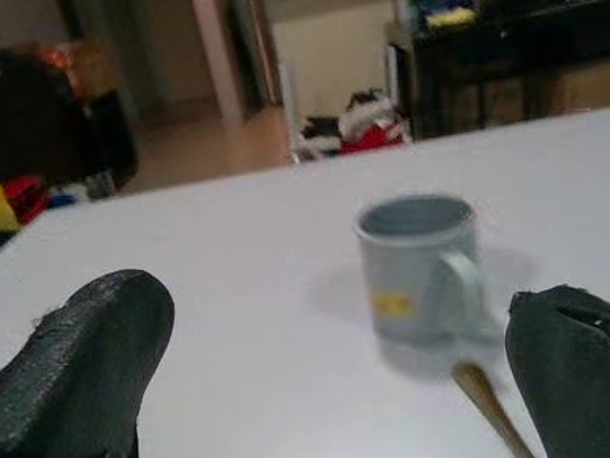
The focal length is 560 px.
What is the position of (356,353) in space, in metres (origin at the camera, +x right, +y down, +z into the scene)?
(0.036, 0.087, 0.382)

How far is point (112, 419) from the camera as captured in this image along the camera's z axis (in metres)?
0.073

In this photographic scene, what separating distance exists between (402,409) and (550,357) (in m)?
0.256

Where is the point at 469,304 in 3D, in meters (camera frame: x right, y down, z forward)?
(0.099, 0.046, 0.332)

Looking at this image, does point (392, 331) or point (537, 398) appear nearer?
point (537, 398)

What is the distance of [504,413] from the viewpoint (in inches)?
11.94

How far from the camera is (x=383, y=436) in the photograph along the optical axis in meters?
0.309

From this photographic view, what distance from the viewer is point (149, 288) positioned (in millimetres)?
93

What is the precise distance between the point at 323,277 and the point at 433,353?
140mm

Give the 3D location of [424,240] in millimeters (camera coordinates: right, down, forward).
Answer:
(70, 7, 327)

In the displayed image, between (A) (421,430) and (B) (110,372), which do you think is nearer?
(B) (110,372)

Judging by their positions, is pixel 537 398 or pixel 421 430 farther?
pixel 421 430

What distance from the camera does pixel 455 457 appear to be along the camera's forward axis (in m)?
0.287

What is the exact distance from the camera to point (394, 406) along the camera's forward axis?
0.330 m

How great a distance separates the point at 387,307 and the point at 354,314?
0.207 ft

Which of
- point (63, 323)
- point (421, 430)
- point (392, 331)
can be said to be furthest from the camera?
point (392, 331)

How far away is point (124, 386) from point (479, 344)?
32.1 centimetres

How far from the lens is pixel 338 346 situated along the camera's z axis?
393 millimetres

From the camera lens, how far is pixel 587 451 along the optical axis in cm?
7.6

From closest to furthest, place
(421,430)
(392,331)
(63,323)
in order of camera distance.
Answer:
(63,323)
(421,430)
(392,331)

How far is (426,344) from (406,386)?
4.1 cm

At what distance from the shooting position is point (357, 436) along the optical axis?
0.312 meters
